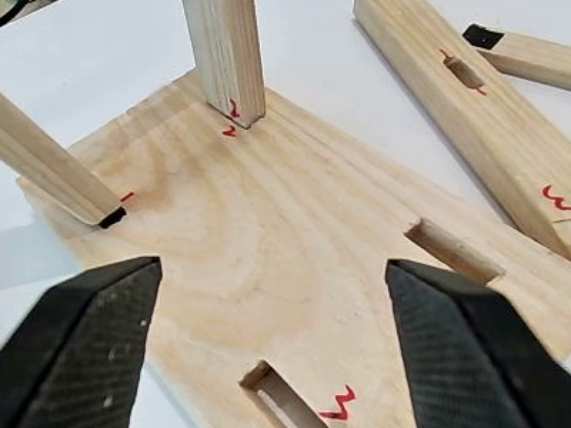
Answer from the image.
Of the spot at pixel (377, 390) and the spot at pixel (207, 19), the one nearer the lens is the spot at pixel (377, 390).
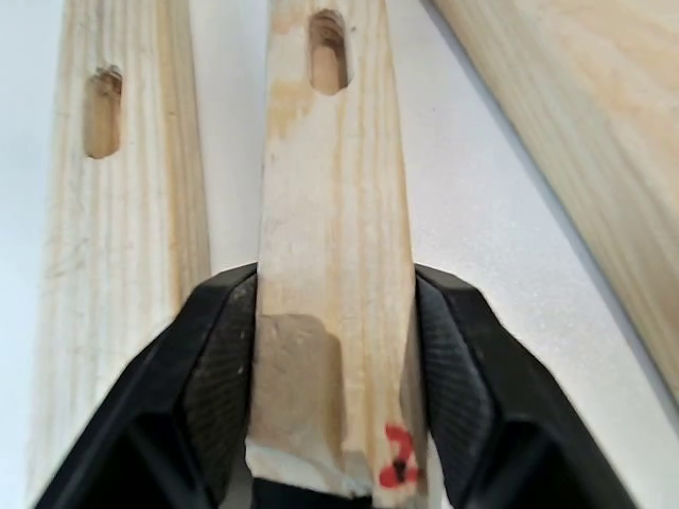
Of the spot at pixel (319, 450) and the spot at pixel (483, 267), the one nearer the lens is the spot at pixel (319, 450).
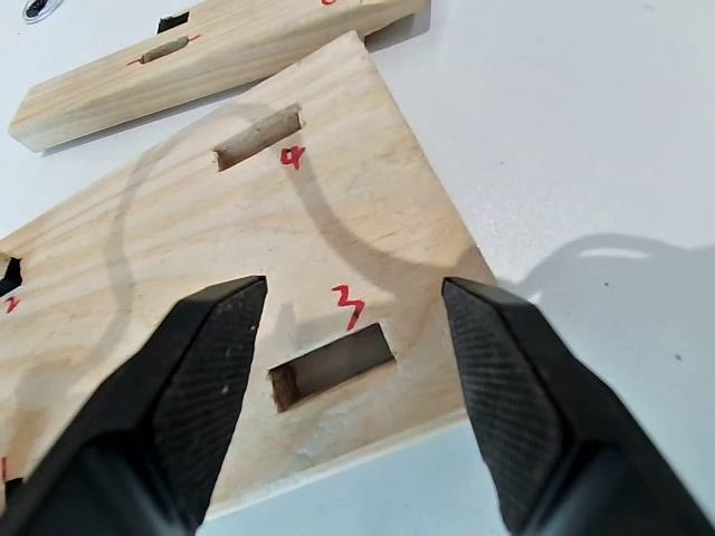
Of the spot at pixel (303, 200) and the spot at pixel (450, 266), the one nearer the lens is the spot at pixel (450, 266).
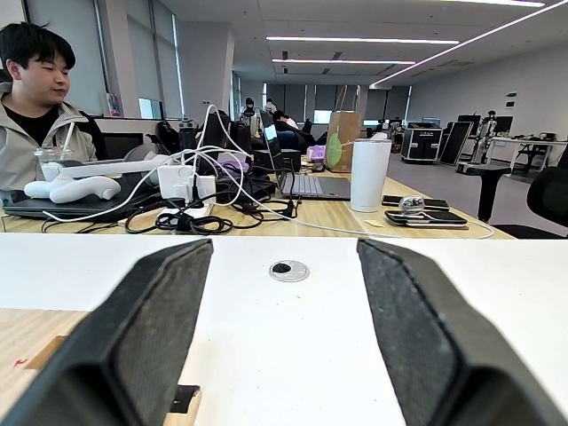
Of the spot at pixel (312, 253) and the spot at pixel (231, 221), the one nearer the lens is the spot at pixel (312, 253).
